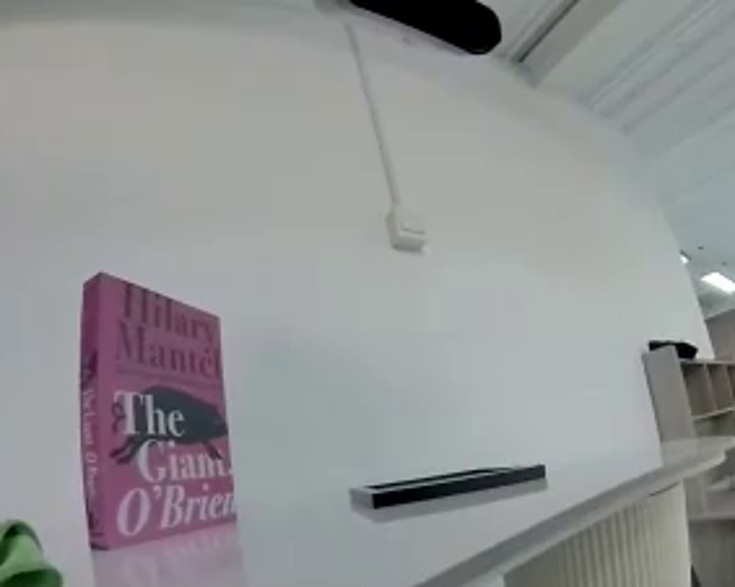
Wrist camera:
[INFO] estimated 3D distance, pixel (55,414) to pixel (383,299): 65.2 centimetres
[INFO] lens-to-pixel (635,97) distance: 198.9 centimetres
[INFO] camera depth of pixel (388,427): 72.4 centimetres
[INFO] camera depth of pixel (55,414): 49.2 centimetres
